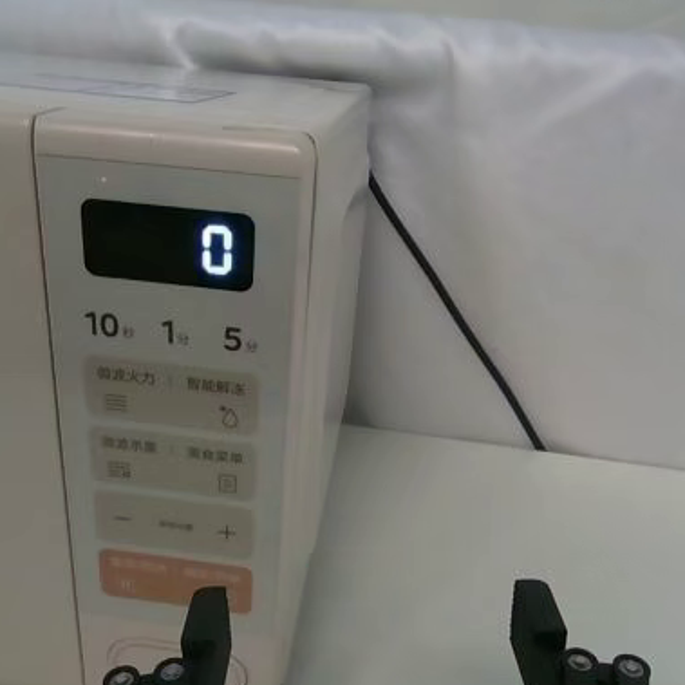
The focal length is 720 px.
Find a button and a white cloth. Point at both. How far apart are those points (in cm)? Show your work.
Button: pixel (143, 519), depth ≈ 26.2 cm
White cloth: pixel (669, 228), depth ≈ 47.5 cm
Difference across the image ≈ 33.0 cm
Depth difference = 47.5 - 26.2 = 21.3 cm
Straight-line distance = √(difference across the image² + depth difference²) = √(33.0² + 21.3²) = 39.3 cm
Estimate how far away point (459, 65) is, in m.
0.450
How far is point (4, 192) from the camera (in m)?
0.216
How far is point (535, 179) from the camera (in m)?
0.476
